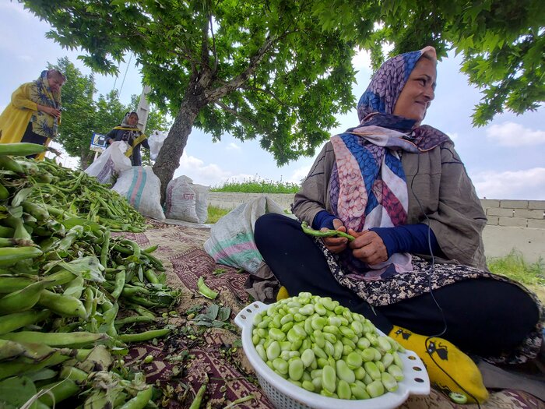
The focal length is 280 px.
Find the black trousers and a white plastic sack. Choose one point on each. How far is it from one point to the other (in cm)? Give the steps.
Black trousers: at (458, 302), depth ~ 64.3 cm
White plastic sack: at (239, 234), depth ~ 119.1 cm
Offset across the image ~ 56.9 cm
Depth offset = 119.1 - 64.3 = 54.8 cm
Straight-line distance = sqrt(offset across the image**2 + depth offset**2) = sqrt(56.9**2 + 54.8**2) = 79.0 cm
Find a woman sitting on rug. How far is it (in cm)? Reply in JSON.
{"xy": [404, 237], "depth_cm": 75.1}
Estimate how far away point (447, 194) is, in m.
0.80
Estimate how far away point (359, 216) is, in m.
0.83
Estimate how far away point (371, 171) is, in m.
0.87
